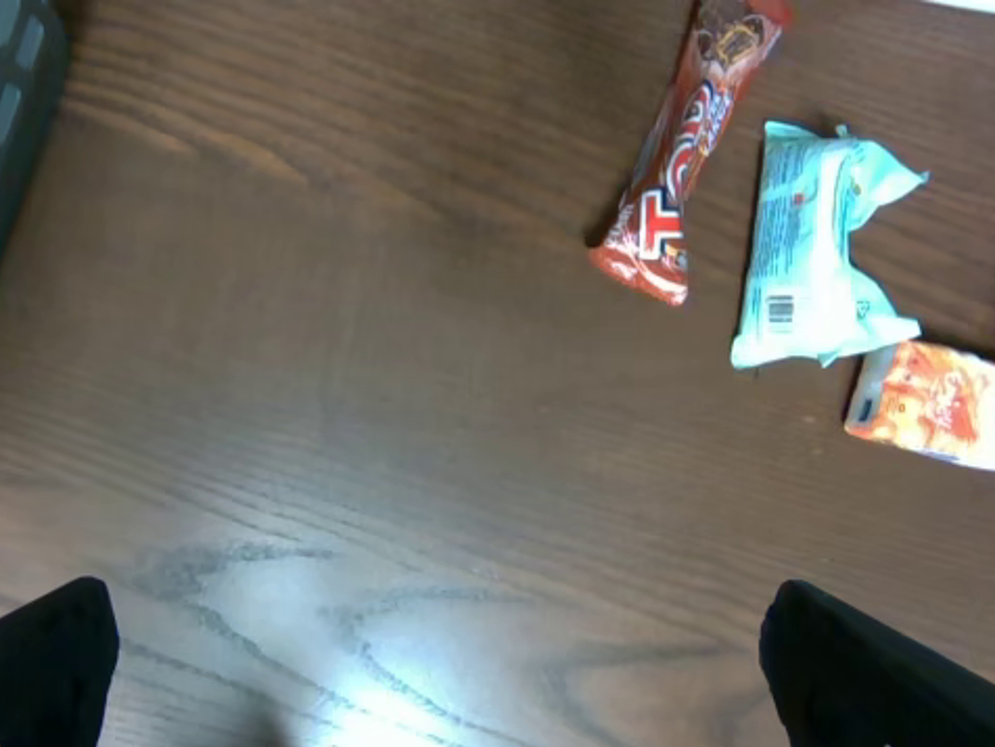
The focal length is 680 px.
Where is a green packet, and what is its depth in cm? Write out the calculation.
Location: (816, 314)
Edge pixels: (823, 362), (845, 131)
Size in the image = √((845 − 823)² + (362 − 131)²) = 232 px
Physical size ≈ 11.1 cm
Distance from the camera = focal length × physical size / size in the image = 680 × 11.1 / 232 = 32.5 cm
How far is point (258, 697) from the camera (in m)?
0.36
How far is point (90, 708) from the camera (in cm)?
9.0
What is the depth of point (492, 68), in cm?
35.9
